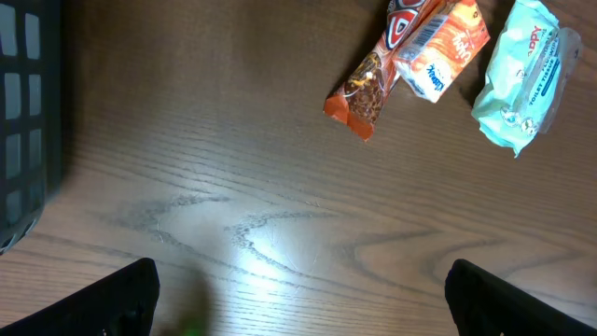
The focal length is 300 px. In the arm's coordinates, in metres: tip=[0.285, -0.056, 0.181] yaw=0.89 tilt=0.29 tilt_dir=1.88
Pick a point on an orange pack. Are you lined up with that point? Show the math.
Orange pack: pixel (440, 48)
Going straight down, the gripper lands at: (266, 160)
Gap right in the image ≈ 0.133 m
Gap up in the image ≈ 0.095 m
Image right, in the arm's axes = (cos(yaw), sin(yaw)) = (cos(0.89), sin(0.89)) = (0.629, 0.777)
Image up, in the arm's axes = (-sin(yaw), cos(yaw)) = (-0.777, 0.629)
Move = gap right * image right + gap up * image up = 0.133 * (0.629, 0.777) + 0.095 * (-0.777, 0.629) = (0.010, 0.163) m
New position = tip + move = (0.285, -0.056) + (0.010, 0.163) = (0.295, 0.107) m
Distance to move = sqrt(0.010^2 + 0.163^2) = 0.163 m
Lined up (within 0.02 m)? 0.163 >= 0.02, so no
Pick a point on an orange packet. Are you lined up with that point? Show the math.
Orange packet: pixel (353, 105)
Going straight down, the gripper lands at: (266, 160)
Gap right in the image ≈ 0.071 m
Gap up in the image ≈ 0.049 m
Image right, in the arm's axes = (cos(yaw), sin(yaw)) = (cos(0.89), sin(0.89)) = (0.629, 0.777)
Image up, in the arm's axes = (-sin(yaw), cos(yaw)) = (-0.777, 0.629)
Move = gap right * image right + gap up * image up = 0.071 * (0.629, 0.777) + 0.049 * (-0.777, 0.629) = (0.007, 0.086) m
New position = tip + move = (0.285, -0.056) + (0.007, 0.086) = (0.292, 0.030) m
Distance to move = sqrt(0.007^2 + 0.086^2) = 0.086 m
Lined up (within 0.02 m)? 0.086 >= 0.02, so no
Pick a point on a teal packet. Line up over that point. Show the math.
Teal packet: pixel (537, 48)
Going straight down, the gripper lands at: (266, 160)
Gap right in the image ≈ 0.225 m
Gap up in the image ≈ 0.099 m
Image right, in the arm's axes = (cos(yaw), sin(yaw)) = (cos(0.89), sin(0.89)) = (0.629, 0.777)
Image up, in the arm's axes = (-sin(yaw), cos(yaw)) = (-0.777, 0.629)
Move = gap right * image right + gap up * image up = 0.225 * (0.629, 0.777) + 0.099 * (-0.777, 0.629) = (0.065, 0.237) m
New position = tip + move = (0.285, -0.056) + (0.065, 0.237) = (0.350, 0.181) m
Distance to move = sqrt(0.065^2 + 0.237^2) = 0.246 m
Already lined up (within 0.02 m)? 0.246 >= 0.02, so no
